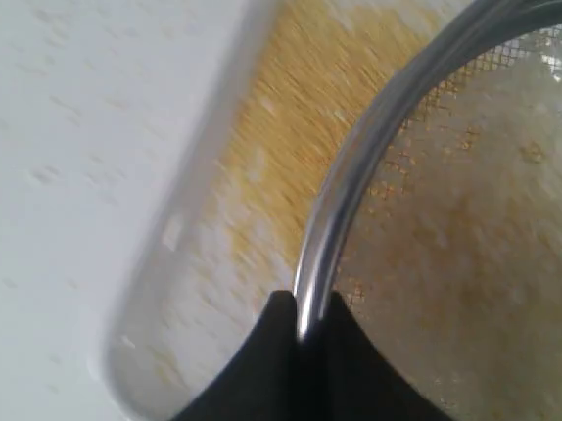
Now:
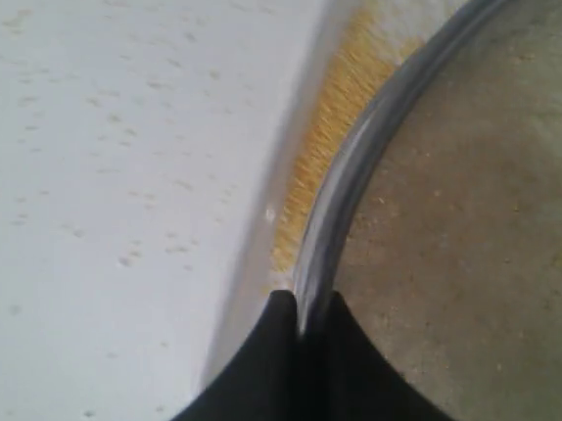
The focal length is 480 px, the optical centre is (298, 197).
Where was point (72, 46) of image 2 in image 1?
out of view
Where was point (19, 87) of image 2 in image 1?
out of view
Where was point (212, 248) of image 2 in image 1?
[153, 169]
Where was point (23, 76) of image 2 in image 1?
out of view
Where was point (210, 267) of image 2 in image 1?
[146, 188]
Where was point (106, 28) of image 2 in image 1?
out of view
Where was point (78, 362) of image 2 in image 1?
out of view
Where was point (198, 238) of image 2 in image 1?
[140, 156]
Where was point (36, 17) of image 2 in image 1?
out of view
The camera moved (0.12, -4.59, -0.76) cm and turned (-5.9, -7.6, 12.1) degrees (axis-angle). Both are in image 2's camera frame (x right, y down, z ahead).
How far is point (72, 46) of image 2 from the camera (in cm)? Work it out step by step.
In image 1: out of view, so can't triangulate
Depth: about 21.7 cm
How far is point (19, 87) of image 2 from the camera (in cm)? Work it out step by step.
In image 1: out of view, so can't triangulate
Depth: about 21.4 cm
